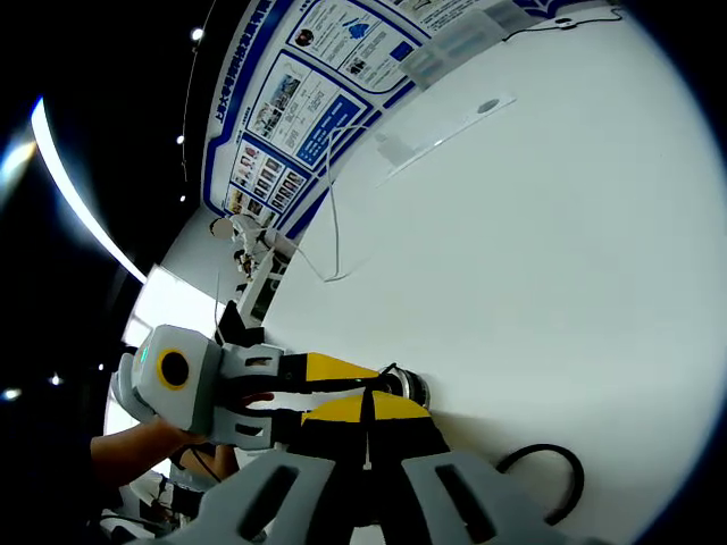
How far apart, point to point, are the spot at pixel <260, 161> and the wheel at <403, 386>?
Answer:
Somewhere around 3.21 metres.
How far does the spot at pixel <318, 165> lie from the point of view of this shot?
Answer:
Roughly 2.49 metres from the viewpoint.
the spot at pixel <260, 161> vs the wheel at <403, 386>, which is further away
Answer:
My answer is the spot at pixel <260, 161>.
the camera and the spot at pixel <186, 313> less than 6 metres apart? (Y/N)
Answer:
Y.
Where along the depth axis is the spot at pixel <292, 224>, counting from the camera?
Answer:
It's roughly 3.63 metres from the lens.
